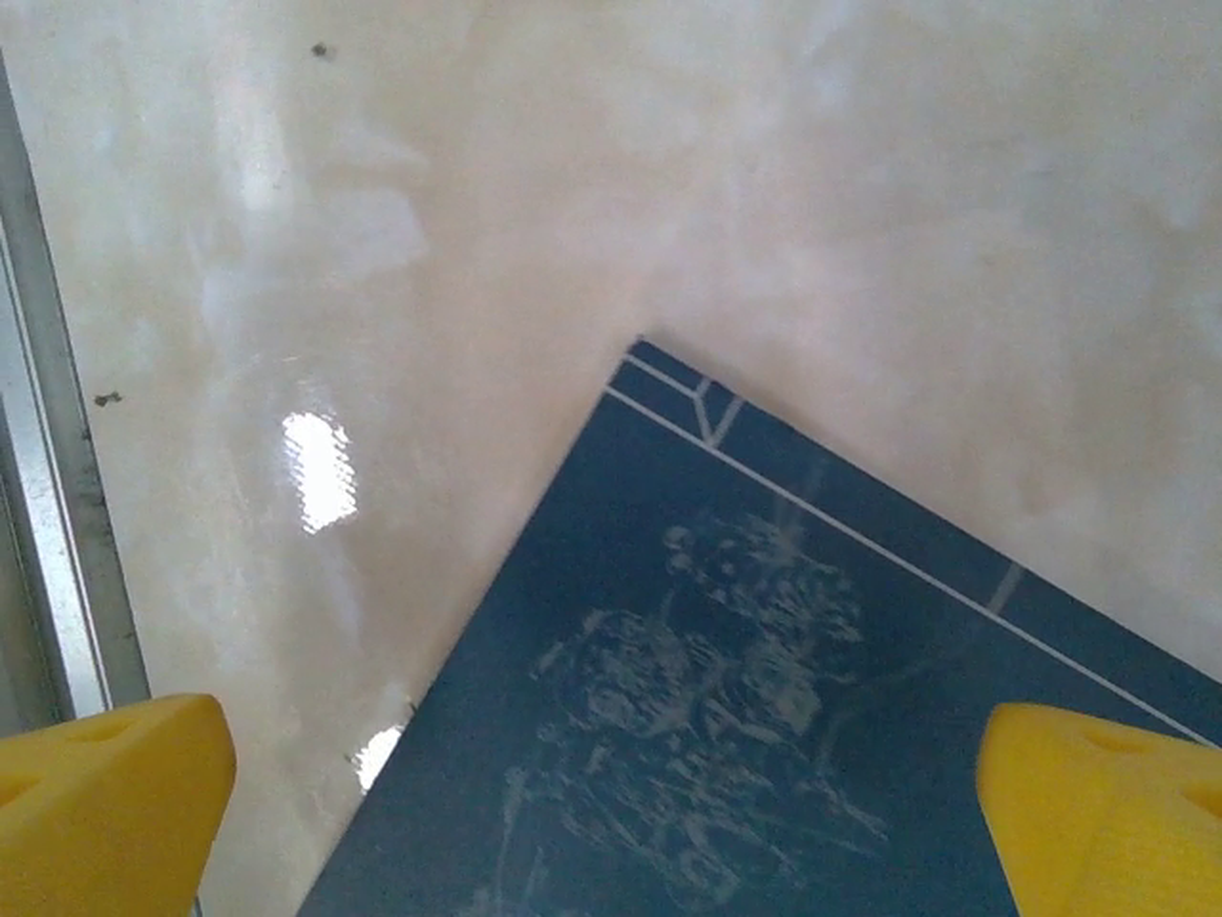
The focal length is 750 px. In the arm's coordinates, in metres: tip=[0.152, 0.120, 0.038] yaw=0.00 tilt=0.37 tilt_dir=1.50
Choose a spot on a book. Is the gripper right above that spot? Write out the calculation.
Book: at (764, 726)
Going straight down, the gripper lands at: (600, 677)
Gap right in the picture: about 0.025 m
Gap up in the picture: about -0.008 m
Picture right, in the arm's axes = (cos(yaw), sin(yaw)) = (cos(0.00), sin(0.00)) = (1.000, 0.000)
Picture up, in the arm's axes = (-sin(yaw), cos(yaw)) = (0.000, 1.000)
Move = gap right * picture right + gap up * picture up = 0.025 * (1.000, 0.000) + (-0.008) * (0.000, 1.000) = (0.025, -0.008) m
Target = tip + move = (0.152, 0.120) + (0.025, -0.008) = (0.177, 0.112) m
Length of the move = sqrt(0.025^2 + (-0.008)^2) = 0.026 m
Lined up (within 0.02 m)? 0.026 >= 0.02, so no
